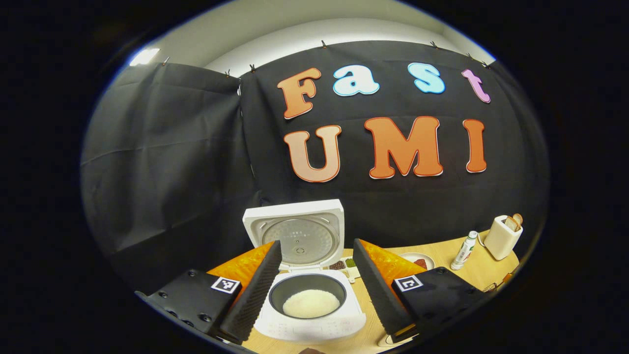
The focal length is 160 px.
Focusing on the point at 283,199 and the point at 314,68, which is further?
the point at 283,199

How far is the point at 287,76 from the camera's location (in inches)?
30.85

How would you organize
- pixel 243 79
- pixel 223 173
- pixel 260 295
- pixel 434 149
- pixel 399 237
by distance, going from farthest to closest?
pixel 243 79 → pixel 223 173 → pixel 399 237 → pixel 434 149 → pixel 260 295

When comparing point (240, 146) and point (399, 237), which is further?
point (240, 146)

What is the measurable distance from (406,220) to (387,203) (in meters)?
0.145

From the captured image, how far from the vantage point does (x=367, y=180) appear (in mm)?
718

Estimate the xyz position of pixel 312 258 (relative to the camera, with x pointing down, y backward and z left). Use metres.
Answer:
(0.260, -0.413, 0.005)

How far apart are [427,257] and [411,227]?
213 mm

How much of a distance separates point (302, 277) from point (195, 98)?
112.2 cm

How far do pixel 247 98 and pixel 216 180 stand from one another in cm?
72.1

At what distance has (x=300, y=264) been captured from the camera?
16.72 inches

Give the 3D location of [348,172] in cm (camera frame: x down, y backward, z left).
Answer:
(-4.4, -75.3, -16.8)

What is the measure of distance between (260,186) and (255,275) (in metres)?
1.034

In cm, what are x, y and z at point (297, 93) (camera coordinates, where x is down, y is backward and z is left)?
(-58.1, -78.3, 9.8)

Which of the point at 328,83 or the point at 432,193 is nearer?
the point at 432,193

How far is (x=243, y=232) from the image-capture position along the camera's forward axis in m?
0.862

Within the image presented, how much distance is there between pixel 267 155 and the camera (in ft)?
3.220

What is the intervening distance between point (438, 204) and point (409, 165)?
0.263 m

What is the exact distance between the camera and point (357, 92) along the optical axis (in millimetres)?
643

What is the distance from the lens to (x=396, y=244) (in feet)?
2.307

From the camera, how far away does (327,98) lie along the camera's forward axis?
718 millimetres

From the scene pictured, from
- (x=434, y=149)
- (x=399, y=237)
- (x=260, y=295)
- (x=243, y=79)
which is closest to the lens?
(x=260, y=295)

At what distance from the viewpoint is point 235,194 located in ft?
2.817
